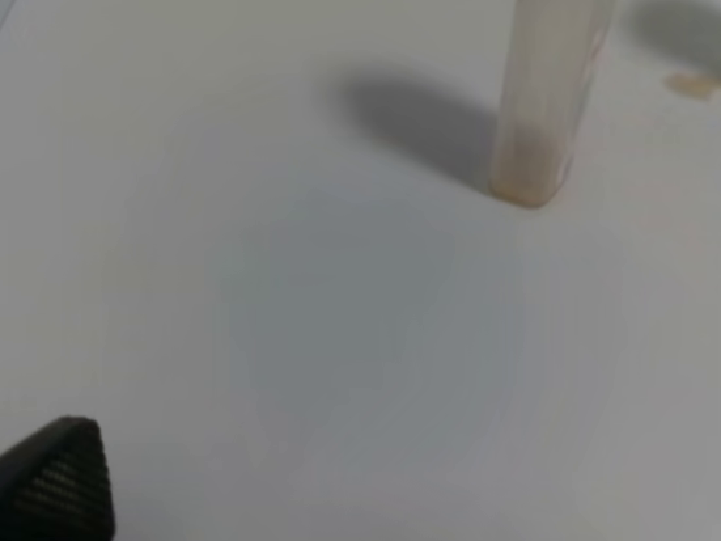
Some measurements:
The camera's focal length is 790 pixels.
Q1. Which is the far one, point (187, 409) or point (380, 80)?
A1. Point (380, 80) is the more distant one.

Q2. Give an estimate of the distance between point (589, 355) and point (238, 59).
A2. Looks like 30.1 cm.

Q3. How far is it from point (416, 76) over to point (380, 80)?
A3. Roughly 2.4 cm.

